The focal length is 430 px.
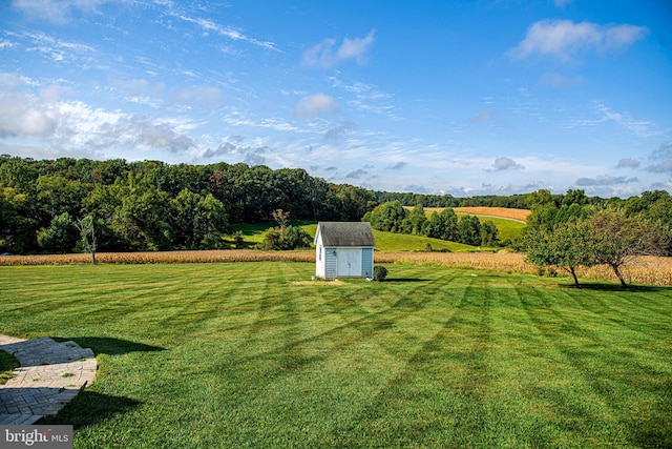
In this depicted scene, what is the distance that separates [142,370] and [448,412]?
6.85m

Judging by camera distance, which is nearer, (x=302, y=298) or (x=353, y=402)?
(x=353, y=402)

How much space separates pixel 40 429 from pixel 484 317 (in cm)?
1586

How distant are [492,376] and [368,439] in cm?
445

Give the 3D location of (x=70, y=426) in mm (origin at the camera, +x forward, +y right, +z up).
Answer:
(6957, -4317, -3283)

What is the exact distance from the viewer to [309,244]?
2657 inches

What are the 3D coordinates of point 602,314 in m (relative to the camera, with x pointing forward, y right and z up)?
(18.81, 11.72, -3.98)

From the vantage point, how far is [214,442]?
6809 mm

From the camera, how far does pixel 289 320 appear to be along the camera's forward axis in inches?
645

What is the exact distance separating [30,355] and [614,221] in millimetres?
33482

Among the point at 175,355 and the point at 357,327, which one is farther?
the point at 357,327

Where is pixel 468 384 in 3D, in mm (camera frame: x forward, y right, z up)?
(9578, 2978, -3578)

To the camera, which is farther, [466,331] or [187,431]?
[466,331]

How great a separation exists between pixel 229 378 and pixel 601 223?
30.4 meters

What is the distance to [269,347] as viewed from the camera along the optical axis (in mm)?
12203

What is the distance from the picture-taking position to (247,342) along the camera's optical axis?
12.7 metres

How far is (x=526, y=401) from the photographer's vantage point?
8695mm

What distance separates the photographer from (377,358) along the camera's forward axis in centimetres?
1146

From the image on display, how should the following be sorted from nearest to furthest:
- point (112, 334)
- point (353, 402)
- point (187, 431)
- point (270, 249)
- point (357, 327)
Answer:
point (187, 431), point (353, 402), point (112, 334), point (357, 327), point (270, 249)

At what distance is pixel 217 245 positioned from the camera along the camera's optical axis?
69562 mm

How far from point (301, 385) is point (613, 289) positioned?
26311mm

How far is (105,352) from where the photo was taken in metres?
11.2

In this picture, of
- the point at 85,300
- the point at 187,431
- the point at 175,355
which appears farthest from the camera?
the point at 85,300
